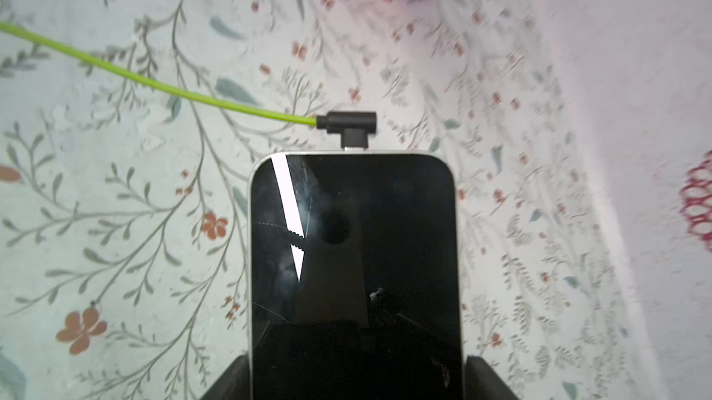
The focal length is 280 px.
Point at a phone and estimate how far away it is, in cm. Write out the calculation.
Pixel: (356, 351)
Edges: (248, 312), (459, 307)
Span in pixels = √((459 − 248)² + (312 − 307)²) = 211 px
Real span ≈ 6.6 cm
Depth = focal length × real span ÷ span in pixels = 280 × 6.6 ÷ 211 = 8.8 cm
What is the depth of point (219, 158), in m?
0.18
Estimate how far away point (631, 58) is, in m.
0.41
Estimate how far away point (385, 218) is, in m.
0.09
